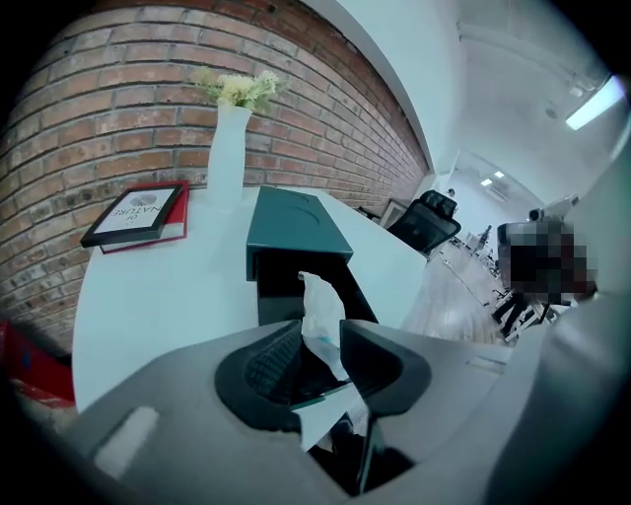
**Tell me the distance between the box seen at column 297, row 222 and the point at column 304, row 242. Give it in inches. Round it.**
2in

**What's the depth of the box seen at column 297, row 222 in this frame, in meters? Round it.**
0.24m

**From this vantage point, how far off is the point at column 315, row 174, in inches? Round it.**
27in

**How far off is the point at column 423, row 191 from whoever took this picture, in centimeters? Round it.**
234cm

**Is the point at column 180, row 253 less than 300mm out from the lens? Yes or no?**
yes

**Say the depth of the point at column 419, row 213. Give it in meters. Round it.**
1.17m

